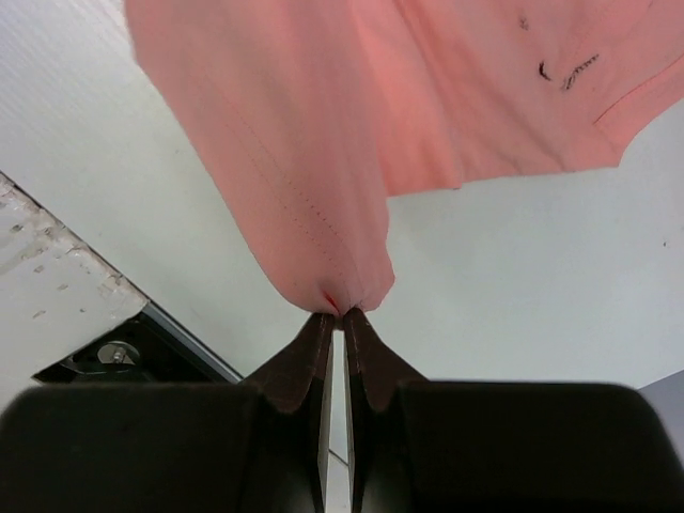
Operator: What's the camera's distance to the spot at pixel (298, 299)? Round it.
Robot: Approximately 16 cm.
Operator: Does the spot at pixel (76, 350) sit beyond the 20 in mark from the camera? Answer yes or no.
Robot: no
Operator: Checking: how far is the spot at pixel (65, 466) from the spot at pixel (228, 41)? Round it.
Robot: Close to 19 cm.
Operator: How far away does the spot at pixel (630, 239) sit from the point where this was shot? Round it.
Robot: Somewhere near 31 cm.
